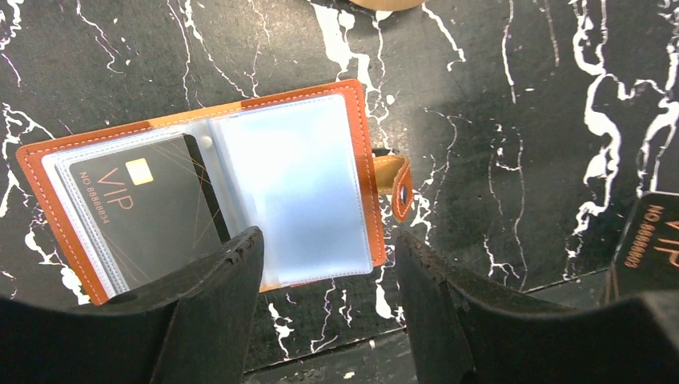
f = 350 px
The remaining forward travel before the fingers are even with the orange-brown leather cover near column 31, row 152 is 2.7 cm.
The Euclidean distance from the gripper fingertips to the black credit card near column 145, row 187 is 8.2 cm.
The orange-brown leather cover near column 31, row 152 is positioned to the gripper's left.
